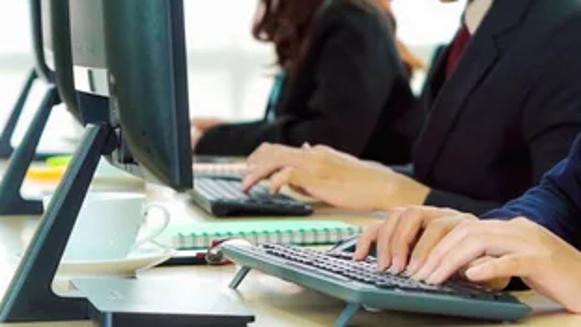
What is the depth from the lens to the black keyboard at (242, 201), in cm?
206.8
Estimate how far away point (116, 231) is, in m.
1.466
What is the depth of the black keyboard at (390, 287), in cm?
121.0
